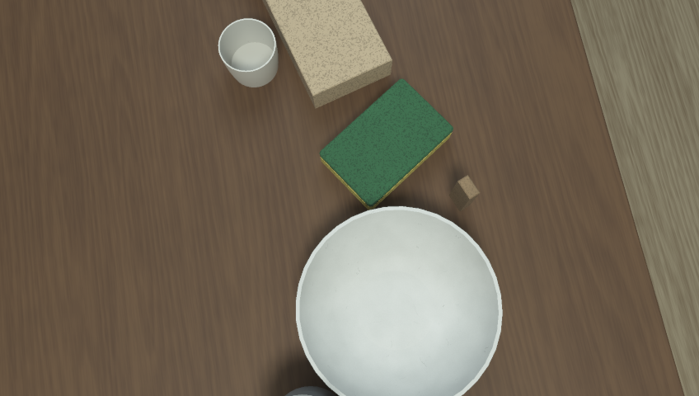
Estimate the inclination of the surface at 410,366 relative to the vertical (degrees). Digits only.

53

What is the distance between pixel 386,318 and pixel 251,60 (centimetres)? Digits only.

27.5

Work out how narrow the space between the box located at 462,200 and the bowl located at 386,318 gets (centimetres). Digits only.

2.4

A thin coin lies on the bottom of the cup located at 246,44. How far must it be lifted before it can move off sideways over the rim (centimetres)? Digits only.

4.0

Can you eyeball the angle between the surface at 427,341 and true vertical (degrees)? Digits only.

80

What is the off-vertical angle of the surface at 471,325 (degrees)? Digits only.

38

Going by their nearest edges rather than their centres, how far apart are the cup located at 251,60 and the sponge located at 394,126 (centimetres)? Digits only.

8.8

